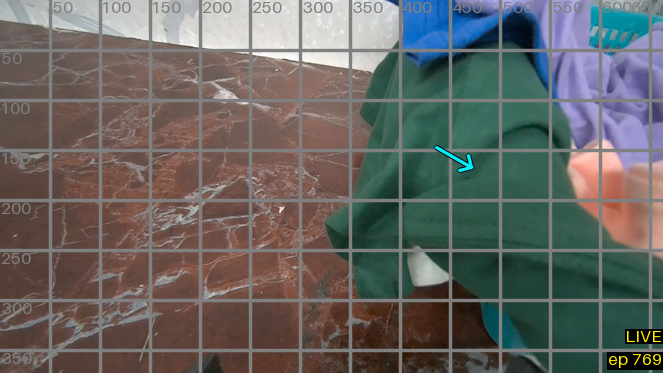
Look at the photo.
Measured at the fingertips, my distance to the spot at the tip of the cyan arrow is 3.0 inches.
